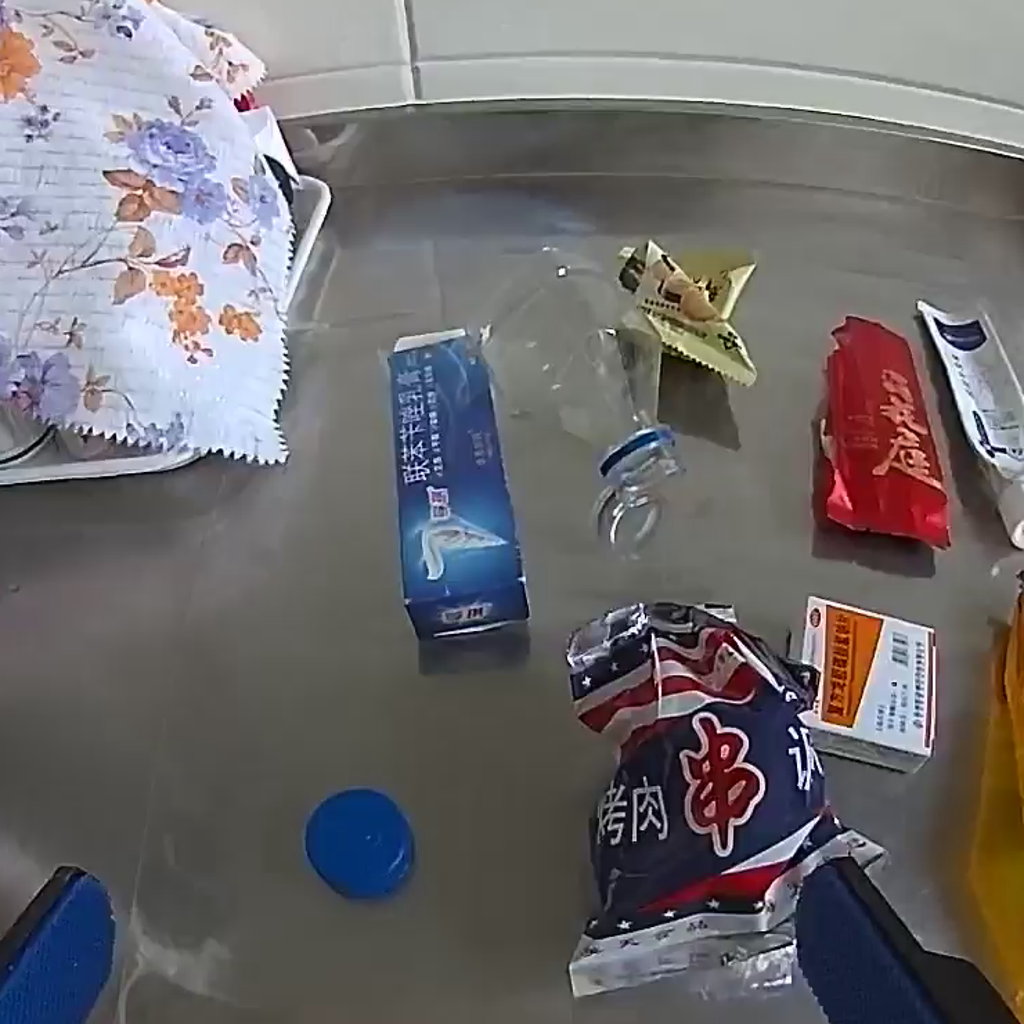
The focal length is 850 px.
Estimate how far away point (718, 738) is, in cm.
20.4
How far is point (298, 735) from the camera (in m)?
0.282
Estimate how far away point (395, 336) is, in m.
0.395
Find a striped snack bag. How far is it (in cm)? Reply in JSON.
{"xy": [688, 803], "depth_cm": 20.5}
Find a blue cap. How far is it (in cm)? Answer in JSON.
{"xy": [361, 844], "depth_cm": 24.4}
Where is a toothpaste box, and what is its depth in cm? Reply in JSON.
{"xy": [451, 491], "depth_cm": 29.8}
